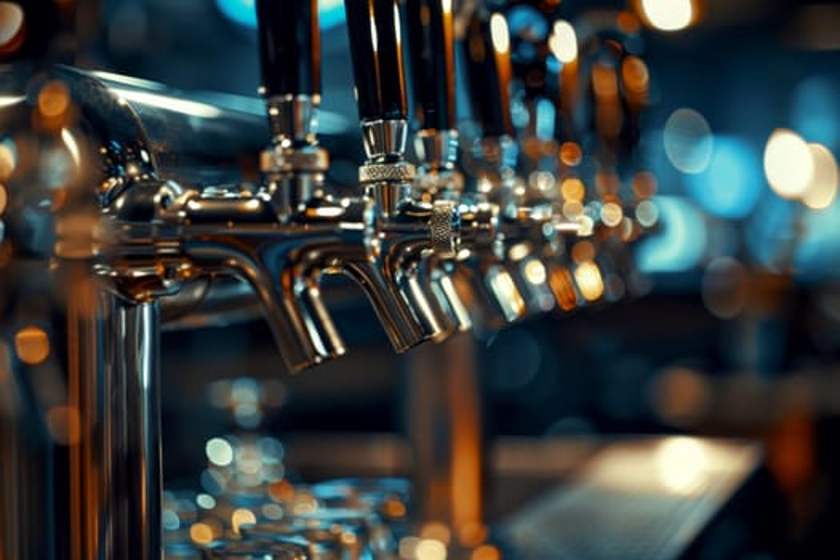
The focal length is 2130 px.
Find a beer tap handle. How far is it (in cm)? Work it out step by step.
Pixel: (490, 72)
Edges: (485, 15), (495, 135)
Apparent size = √((495 - 485)² + (135 - 15)²) = 120 px
Physical size ≈ 7.6 cm
Distance = focal length × physical size / apparent size = 2130 × 7.6 / 120 = 134.9 cm
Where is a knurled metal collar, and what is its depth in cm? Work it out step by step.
Pixel: (295, 160)
Edges: (260, 160), (328, 159)
Apparent size = √((328 - 260)² + (160 - 159)²) = 68 px
Physical size ≈ 3.3 cm
Distance = focal length × physical size / apparent size = 2130 × 3.3 / 68 = 103.4 cm
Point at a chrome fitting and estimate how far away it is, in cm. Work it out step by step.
Pixel: (445, 229)
Edges: (444, 200), (447, 256)
Apparent size = √((447 - 444)² + (256 - 200)²) = 56 px
Physical size ≈ 2.7 cm
Distance = focal length × physical size / apparent size = 2130 × 2.7 / 56 = 102.7 cm
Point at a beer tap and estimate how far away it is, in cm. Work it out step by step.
Pixel: (503, 178)
Edges: (480, 12), (532, 312)
Apparent size = √((532 - 480)² + (312 - 12)²) = 304 px
Physical size ≈ 18.9 cm
Distance = focal length × physical size / apparent size = 2130 × 18.9 / 304 = 132.4 cm
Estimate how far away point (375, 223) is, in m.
1.009
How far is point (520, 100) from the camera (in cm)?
149.3
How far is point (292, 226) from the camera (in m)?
1.002
